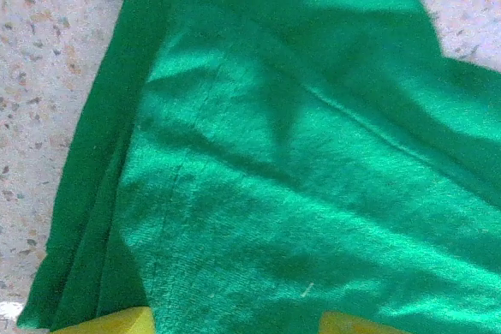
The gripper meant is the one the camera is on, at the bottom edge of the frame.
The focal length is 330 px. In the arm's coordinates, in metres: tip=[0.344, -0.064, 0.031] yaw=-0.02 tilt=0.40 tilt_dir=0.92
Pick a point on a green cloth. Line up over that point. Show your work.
Green cloth: pixel (283, 162)
Where the gripper would land: (227, 310)
Error right in the image ~ 0.015 m
Error up in the image ~ 0.045 m
Image right, in the arm's axes = (cos(yaw), sin(yaw)) = (cos(-0.02), sin(-0.02)) = (1.000, -0.020)
Image up, in the arm's axes = (-sin(yaw), cos(yaw)) = (0.020, 1.000)
Move = error right * image right + error up * image up = 0.015 * (1.000, -0.020) + 0.045 * (0.020, 1.000) = (0.016, 0.045) m
New position = tip + move = (0.344, -0.064) + (0.016, 0.045) = (0.360, -0.019) m
Distance to move = sqrt(0.016**2 + 0.045**2) = 0.048 m
Lined up before moving (within 0.02 m)? 0.048 >= 0.02, so no
